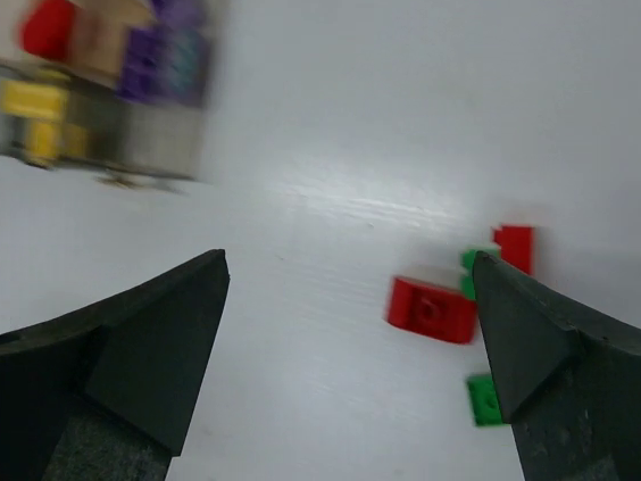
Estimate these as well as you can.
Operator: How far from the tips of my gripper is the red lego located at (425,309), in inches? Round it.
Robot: 6
